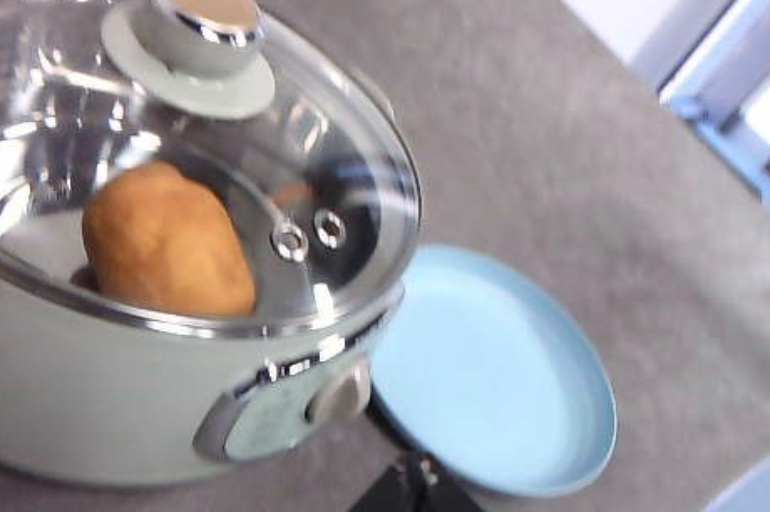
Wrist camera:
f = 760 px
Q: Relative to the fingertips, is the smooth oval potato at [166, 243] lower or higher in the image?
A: Higher.
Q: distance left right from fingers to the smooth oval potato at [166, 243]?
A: 108 mm left.
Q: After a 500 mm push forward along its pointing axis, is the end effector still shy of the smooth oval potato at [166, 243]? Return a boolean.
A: False
